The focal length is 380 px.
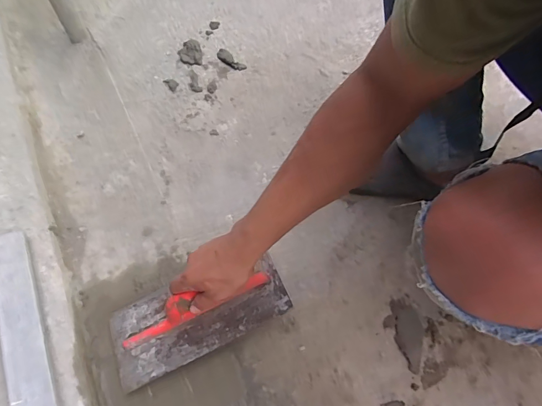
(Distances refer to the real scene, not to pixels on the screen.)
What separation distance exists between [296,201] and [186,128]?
449 millimetres

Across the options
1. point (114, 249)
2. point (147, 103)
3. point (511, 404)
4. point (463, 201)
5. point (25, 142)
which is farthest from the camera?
point (147, 103)

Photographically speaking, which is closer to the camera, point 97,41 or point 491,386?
point 491,386

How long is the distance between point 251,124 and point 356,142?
16.97 inches

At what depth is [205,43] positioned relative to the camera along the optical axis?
0.904 metres

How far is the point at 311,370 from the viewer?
555 millimetres

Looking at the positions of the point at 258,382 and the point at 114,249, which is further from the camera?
the point at 114,249

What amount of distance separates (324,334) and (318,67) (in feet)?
1.874

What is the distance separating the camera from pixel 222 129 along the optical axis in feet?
2.580

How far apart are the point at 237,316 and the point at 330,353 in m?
0.148

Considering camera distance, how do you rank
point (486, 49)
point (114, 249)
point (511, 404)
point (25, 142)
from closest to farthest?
point (486, 49) < point (511, 404) < point (114, 249) < point (25, 142)

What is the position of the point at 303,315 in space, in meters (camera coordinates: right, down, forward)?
(0.049, 0.174, 0.594)

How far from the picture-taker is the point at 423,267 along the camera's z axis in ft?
1.066

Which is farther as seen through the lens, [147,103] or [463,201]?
[147,103]

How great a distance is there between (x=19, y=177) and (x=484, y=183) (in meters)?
0.738

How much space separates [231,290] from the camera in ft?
1.543

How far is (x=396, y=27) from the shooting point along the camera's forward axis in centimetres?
30.3

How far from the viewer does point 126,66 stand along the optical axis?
0.877 metres

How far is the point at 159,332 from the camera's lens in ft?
1.848

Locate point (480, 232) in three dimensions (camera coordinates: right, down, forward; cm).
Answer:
(15.2, 2.2, 28.5)

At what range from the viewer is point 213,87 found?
32.98 inches

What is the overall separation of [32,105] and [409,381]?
927mm

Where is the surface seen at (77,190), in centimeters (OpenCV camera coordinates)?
(-38.3, -2.4, 73.3)
